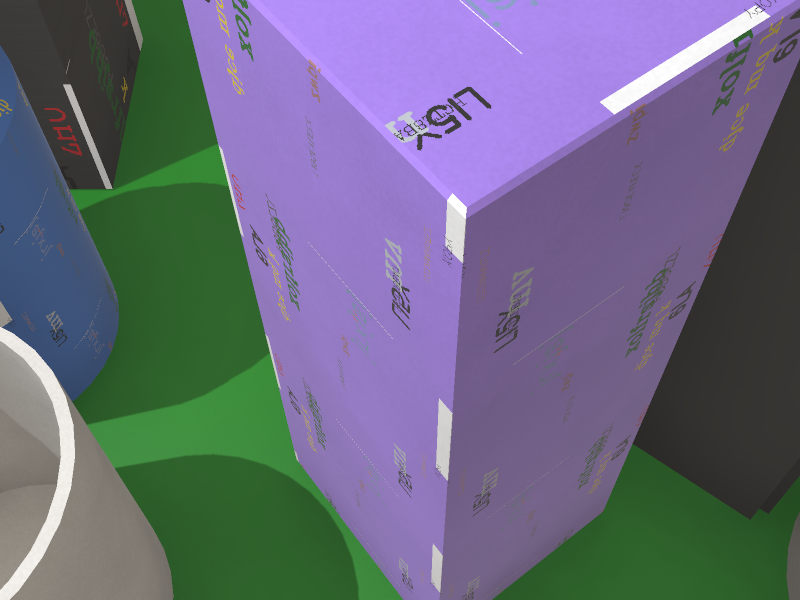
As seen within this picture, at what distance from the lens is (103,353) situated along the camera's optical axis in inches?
13.16

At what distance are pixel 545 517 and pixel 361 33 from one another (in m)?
0.165

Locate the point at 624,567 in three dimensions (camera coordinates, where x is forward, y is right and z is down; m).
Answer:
(0.305, 0.067, 0.080)

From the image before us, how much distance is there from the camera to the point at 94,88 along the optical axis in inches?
14.23

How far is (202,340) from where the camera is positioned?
0.348 m

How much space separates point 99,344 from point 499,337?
208 mm

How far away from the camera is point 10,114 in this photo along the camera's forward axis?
0.254 m

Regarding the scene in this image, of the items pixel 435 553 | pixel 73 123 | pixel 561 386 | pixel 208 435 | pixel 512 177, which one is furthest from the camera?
pixel 73 123

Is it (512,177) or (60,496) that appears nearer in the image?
(512,177)

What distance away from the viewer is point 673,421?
300mm

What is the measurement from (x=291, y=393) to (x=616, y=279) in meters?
0.123

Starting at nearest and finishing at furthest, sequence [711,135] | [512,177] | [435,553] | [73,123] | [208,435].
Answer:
[512,177], [711,135], [435,553], [208,435], [73,123]

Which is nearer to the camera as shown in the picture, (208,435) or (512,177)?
(512,177)

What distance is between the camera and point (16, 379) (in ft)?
0.822

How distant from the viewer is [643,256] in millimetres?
171

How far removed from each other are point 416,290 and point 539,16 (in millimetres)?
42

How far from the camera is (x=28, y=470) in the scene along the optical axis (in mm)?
307

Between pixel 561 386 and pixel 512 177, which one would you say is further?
pixel 561 386

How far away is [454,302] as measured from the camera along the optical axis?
0.138 metres

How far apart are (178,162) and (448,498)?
23.3 centimetres

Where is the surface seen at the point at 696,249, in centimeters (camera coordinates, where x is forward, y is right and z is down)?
(18.6, 5.4, -0.9)

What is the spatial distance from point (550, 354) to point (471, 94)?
60 mm

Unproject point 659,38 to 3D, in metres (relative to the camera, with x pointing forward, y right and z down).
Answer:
(0.135, 0.034, -0.035)
